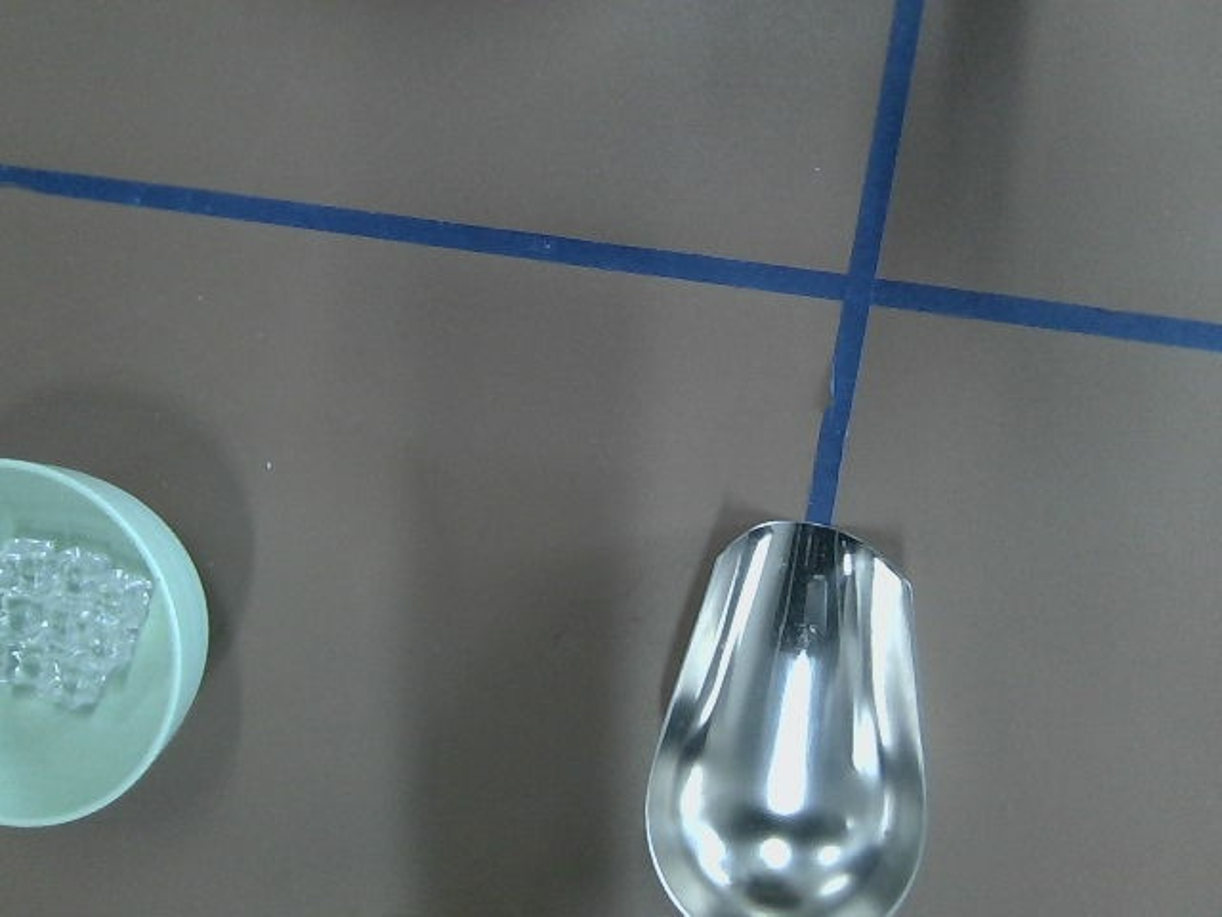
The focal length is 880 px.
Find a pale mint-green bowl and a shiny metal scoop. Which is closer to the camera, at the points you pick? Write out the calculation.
Pale mint-green bowl: at (94, 755), depth ≈ 35.4 cm
Shiny metal scoop: at (793, 747), depth ≈ 31.6 cm
Comparison: 31.6 < 35.4
Closer to the camera: shiny metal scoop
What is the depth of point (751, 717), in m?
0.319
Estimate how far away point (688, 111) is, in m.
0.332
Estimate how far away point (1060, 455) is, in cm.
32.8
